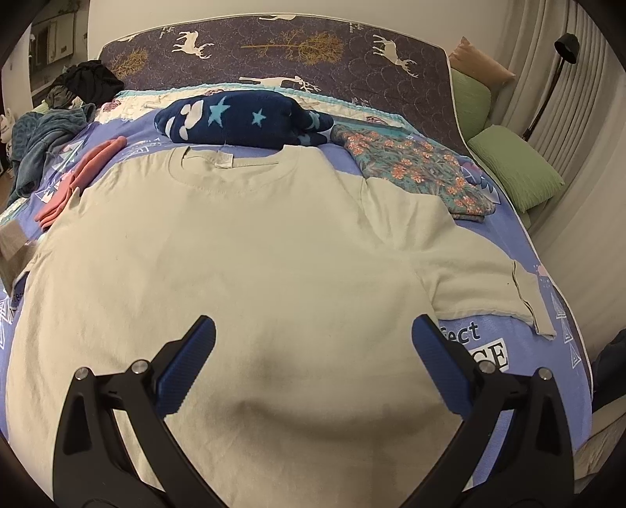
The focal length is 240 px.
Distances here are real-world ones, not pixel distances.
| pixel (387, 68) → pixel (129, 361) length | 1268 mm |
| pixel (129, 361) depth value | 121 mm |
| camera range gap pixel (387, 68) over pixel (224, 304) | 684 mm |
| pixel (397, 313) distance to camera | 183 mm |
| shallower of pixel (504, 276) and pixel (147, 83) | pixel (504, 276) |
